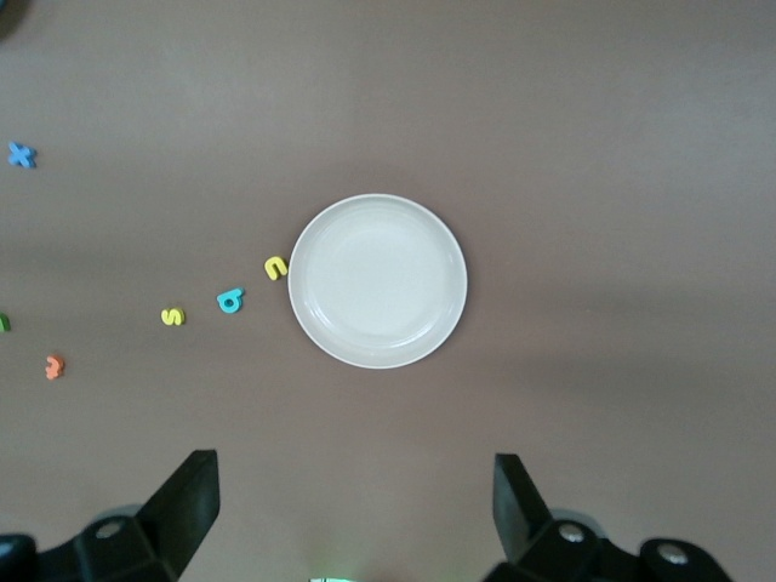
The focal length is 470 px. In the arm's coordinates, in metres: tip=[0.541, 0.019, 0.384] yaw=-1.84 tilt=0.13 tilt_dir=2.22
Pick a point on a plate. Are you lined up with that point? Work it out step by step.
Plate: at (378, 267)
Where the gripper would land: (405, 271)
Gap right in the picture ≈ -0.029 m
Gap up in the picture ≈ 0.005 m
Picture right, in the arm's axes = (cos(yaw), sin(yaw)) = (cos(-1.84), sin(-1.84)) = (-0.266, -0.964)
Picture up, in the arm's axes = (-sin(yaw), cos(yaw)) = (0.964, -0.266)
Move = gap right × picture right + gap up × picture up = -0.029 × (-0.266, -0.964) + 0.005 × (0.964, -0.266) = (0.013, 0.027) m
Goal = tip + move = (0.541, 0.019) + (0.013, 0.027) = (0.554, 0.046) m
Length of the move = √(0.013² + 0.027²) = 0.030 m
Lined up (within 0.02 m)? 0.030 ≥ 0.02, so no
